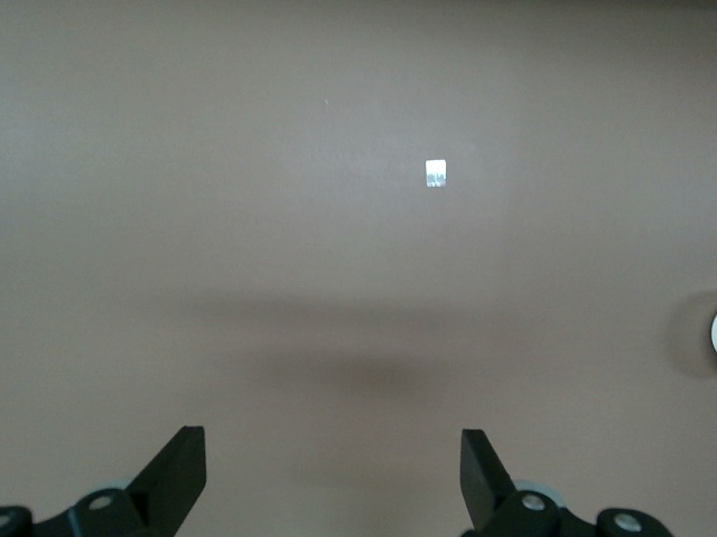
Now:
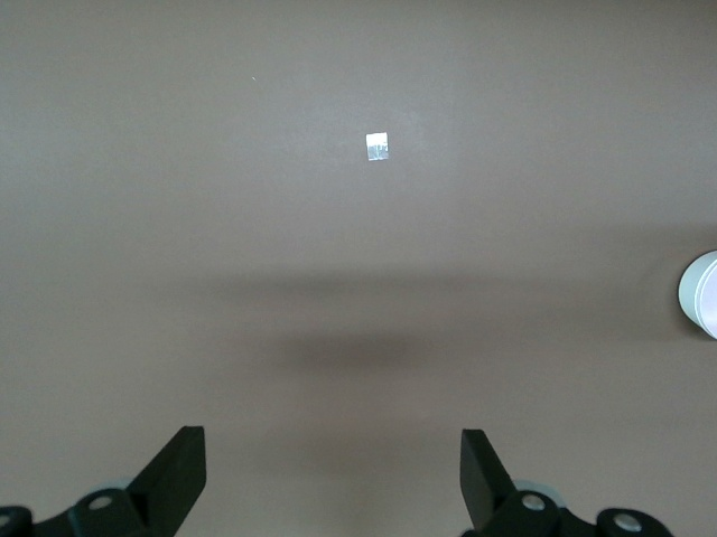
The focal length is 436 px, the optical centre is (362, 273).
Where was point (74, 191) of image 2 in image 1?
[145, 193]
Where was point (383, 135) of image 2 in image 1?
[442, 163]
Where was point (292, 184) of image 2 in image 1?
[353, 201]
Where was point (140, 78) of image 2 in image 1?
[221, 93]
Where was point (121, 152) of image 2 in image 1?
[194, 160]
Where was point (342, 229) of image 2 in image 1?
[395, 248]
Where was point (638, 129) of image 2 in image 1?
[680, 175]
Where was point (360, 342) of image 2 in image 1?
[402, 358]
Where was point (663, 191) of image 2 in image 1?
[701, 235]
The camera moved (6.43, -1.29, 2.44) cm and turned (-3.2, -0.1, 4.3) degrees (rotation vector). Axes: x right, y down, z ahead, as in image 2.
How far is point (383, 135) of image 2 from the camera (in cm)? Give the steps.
Same point in image 1: (442, 163)
Lens distortion: small
Corrected for the turn = (442, 163) rotated by (3.2, 0.1, -4.3) degrees = (435, 131)
Parallax in x = 435 - 383 = 52 px
Pixels from centre = 435 - 362 = 73 px
Depth = (focal length * move right - pixels from centre * move ahead) / parallax = (436 * 6.43 - 73 * 2.44) / 52 = (2803.48 - 178.12) / 52 = 2625.36 / 52 = 50.5 cm
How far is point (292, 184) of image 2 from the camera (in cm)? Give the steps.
Same point in image 1: (353, 201)
Lens distortion: small
Corrected for the turn = (353, 201) rotated by (3.2, 0.1, -4.3) degrees = (347, 177)
Parallax in x = 347 - 292 = 55 px
Pixels from centre = 347 - 362 = -15 px
Depth = (focal length * move right - pixels from centre * move ahead) / parallax = (436 * 6.43 - (-15) * 2.44) / 55 = (2803.48 - (-36.6)) / 55 = 2840.08 / 55 = 51.6 cm
